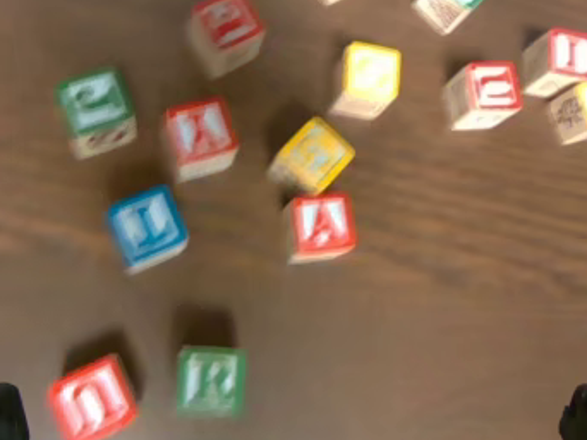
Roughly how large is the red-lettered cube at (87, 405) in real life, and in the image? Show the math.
True size: about 3.3 cm
Endpoints: (56, 420), (129, 386)
Apparent size = sqrt((129 - 56)^2 + (420 - 386)^2) = 81 px
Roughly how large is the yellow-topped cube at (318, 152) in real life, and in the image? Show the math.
True size: about 3.8 cm
Endpoints: (286, 185), (337, 134)
Apparent size = sqrt((337 - 286)^2 + (185 - 134)^2) = 72 px
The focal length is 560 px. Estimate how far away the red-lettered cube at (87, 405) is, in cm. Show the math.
Distance = focal length * true size / apparent size = 560 * 3.3 / 81 = 22.8 cm
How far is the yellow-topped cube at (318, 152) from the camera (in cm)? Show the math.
Distance = focal length * true size / apparent size = 560 * 3.8 / 72 = 29.6 cm
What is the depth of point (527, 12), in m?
0.377
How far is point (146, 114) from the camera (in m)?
0.307
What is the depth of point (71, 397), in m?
0.243
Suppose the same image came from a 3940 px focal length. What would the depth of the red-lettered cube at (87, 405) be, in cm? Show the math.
Distance = focal length * true size / apparent size = 3940 * 3.3 / 81 = 160.5 cm
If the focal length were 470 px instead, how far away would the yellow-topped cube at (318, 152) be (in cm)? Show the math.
Distance = focal length * true size / apparent size = 470 * 3.8 / 72 = 24.8 cm
